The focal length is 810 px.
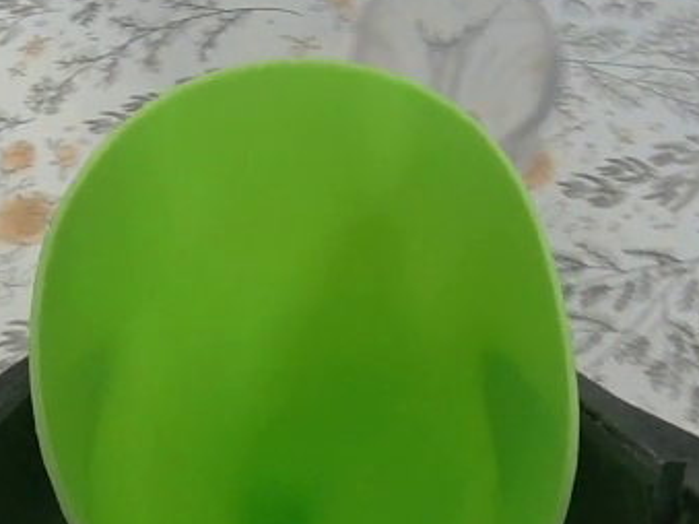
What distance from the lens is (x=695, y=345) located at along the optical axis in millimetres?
393

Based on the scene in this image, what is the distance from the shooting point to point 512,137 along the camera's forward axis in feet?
0.646

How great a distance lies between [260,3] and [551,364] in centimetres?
39.3

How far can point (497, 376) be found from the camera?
132 millimetres

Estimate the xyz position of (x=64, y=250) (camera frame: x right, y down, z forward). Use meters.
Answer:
(-0.039, -0.002, 0.108)

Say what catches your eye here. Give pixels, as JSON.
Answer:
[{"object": "green wine glass", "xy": [302, 374]}]

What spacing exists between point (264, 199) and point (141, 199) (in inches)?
0.94

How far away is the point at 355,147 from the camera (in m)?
0.136

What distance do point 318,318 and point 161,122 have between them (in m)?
0.055

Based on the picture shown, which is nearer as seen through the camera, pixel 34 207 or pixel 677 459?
pixel 677 459

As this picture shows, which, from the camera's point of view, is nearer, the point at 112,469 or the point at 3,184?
the point at 112,469

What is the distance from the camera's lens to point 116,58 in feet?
1.472

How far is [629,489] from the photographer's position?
0.298 feet

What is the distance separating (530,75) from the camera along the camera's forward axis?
20.0cm

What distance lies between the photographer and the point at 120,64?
44.7 cm

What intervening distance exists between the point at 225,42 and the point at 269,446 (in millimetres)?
327

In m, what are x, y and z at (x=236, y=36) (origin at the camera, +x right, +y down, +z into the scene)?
(-0.065, -0.128, 0.454)
